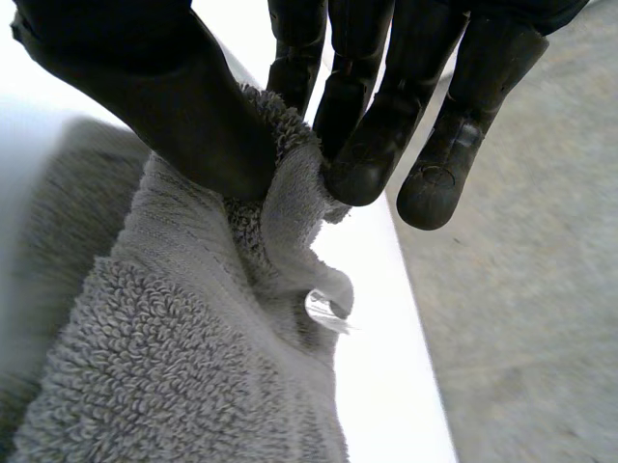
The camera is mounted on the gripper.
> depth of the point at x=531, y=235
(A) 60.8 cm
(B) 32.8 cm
(A)
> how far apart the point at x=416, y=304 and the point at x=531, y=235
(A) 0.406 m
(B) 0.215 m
(B)
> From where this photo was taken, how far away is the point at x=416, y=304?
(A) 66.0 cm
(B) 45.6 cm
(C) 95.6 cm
(A)
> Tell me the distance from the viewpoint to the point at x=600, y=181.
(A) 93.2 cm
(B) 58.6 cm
(B)
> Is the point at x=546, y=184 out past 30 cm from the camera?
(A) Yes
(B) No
(A)
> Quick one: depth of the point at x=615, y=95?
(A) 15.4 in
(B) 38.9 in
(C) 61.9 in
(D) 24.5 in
(D)
